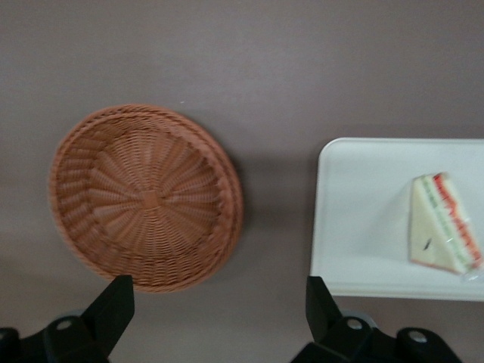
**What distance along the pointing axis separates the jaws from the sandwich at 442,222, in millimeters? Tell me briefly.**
About 248 mm.

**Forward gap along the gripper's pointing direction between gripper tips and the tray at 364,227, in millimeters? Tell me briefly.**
Still 302 mm.

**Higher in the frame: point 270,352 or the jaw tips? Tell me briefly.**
The jaw tips are higher in the frame.

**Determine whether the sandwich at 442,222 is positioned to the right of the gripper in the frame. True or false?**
true

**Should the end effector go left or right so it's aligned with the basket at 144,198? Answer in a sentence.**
The answer is left.

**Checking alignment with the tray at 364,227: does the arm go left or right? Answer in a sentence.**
It's right for the tray at 364,227.

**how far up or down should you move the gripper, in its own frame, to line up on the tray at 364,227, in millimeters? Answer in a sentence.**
The up/down move of the end effector in its own frame that lines it up with the tray at 364,227 is 66 mm down.

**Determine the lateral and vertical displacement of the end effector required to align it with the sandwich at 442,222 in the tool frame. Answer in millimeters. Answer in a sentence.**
It's 298 mm to the right and 43 mm down in the gripper's frame.

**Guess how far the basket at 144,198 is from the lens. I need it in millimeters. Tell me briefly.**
477 mm from the camera.

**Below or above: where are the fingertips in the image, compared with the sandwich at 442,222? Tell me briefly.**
The fingertips appear below the sandwich at 442,222 in the image.

